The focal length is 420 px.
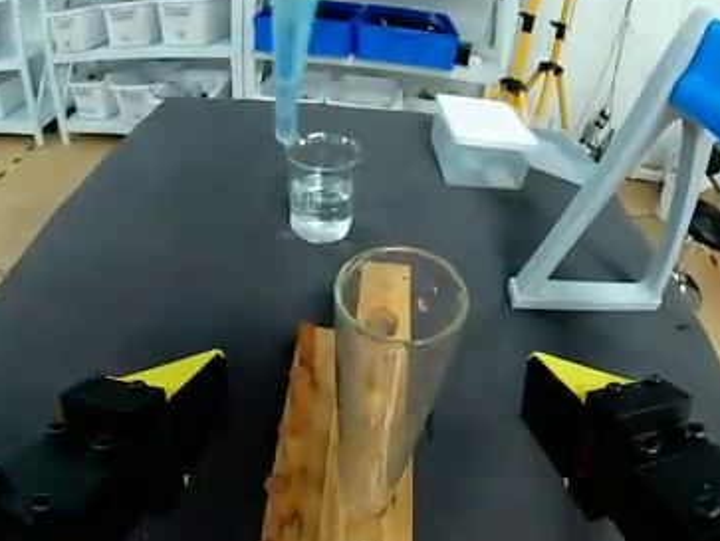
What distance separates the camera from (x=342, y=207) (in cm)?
36.3

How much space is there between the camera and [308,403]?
0.25 meters

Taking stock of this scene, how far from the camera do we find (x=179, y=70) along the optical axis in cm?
187.5

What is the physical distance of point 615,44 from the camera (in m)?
1.84

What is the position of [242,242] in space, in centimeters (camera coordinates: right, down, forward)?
(-10.8, -2.4, 37.6)

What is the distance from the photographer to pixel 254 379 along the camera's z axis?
0.28 metres

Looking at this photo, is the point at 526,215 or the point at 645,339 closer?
the point at 645,339

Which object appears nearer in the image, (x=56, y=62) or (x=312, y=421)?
(x=312, y=421)

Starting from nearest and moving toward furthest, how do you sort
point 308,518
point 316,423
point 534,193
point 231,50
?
point 308,518 → point 316,423 → point 534,193 → point 231,50

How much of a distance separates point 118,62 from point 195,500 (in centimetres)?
251.1

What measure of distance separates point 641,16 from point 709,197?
1.14m

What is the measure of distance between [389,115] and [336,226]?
1.032 feet

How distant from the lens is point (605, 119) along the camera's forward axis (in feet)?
6.85

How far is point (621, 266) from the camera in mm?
390

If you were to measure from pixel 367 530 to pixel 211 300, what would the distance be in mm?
234

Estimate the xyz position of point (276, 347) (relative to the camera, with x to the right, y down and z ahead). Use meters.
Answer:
(-0.060, 0.057, 0.298)

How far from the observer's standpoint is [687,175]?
0.24 m

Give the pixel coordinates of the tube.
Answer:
(397,363)
